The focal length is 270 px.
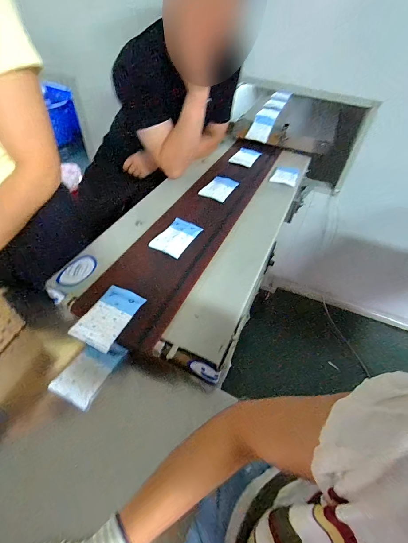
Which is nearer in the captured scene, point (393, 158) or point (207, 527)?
point (207, 527)

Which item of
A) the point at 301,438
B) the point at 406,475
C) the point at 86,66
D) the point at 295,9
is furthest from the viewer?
the point at 86,66

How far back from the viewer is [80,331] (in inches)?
19.81

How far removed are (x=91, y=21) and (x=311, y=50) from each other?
42.42 inches

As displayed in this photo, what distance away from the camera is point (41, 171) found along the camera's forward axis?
45.4cm

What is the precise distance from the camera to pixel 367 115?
92.8 cm

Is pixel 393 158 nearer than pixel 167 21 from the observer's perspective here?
No

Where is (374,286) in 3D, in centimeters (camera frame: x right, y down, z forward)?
(92.2, 8.1, 145.6)

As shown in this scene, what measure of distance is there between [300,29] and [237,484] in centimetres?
159.1

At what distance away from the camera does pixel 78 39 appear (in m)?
1.39

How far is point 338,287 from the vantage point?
1.67 m

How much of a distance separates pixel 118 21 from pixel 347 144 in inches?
49.24

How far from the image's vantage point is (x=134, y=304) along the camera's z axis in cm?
55.2

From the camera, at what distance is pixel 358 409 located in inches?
8.67

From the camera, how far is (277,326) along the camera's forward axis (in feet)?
5.26

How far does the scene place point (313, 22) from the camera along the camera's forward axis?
3.534ft

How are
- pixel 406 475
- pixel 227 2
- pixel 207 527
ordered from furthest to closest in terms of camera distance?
pixel 227 2 → pixel 207 527 → pixel 406 475

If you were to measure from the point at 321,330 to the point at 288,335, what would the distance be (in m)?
0.18

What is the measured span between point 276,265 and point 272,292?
365 millimetres

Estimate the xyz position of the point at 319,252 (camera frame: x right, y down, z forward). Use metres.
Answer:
(0.666, -0.109, 1.548)

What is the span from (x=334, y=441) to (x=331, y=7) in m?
1.36

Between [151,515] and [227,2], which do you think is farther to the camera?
[227,2]

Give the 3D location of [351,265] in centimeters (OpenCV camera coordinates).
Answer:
(79.9, -3.3, 145.9)
